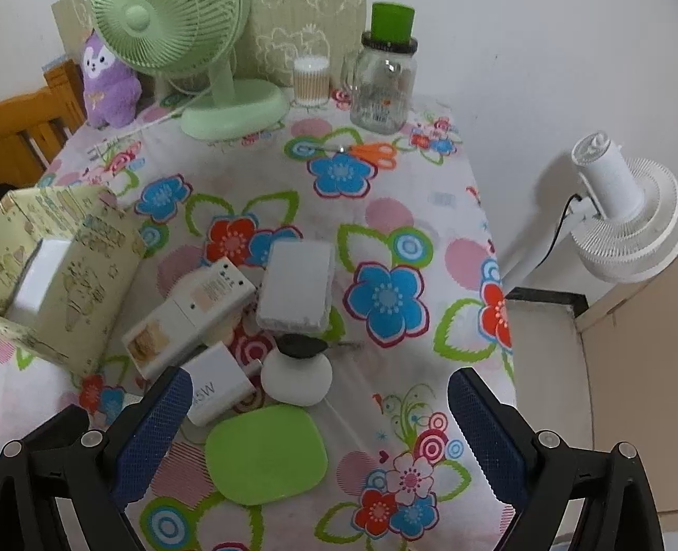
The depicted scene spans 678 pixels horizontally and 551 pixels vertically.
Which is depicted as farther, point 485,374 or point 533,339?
point 533,339

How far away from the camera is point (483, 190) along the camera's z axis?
2.255 ft

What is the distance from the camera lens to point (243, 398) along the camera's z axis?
23.8cm

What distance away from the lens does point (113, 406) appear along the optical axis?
21.8 cm

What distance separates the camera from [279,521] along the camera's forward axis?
0.189 m

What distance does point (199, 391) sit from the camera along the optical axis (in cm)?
21.4

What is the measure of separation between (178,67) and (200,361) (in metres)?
0.333

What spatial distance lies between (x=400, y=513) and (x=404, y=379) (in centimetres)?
11.3

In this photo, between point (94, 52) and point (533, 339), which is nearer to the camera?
point (94, 52)

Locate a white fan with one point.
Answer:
(631, 221)

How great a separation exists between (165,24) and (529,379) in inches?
52.90

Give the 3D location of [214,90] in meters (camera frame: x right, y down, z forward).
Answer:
(-0.180, -0.277, 0.396)

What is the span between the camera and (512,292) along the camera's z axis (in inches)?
44.33

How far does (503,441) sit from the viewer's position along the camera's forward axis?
2.82 inches

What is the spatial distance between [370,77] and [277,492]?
0.454 metres

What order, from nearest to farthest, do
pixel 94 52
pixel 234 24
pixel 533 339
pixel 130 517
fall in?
pixel 130 517, pixel 234 24, pixel 94 52, pixel 533 339

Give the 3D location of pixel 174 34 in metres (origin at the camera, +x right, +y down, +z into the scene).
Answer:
(-0.166, -0.254, 0.233)

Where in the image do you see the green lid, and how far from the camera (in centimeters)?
[267,453], 21.2 centimeters

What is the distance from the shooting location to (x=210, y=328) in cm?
24.6
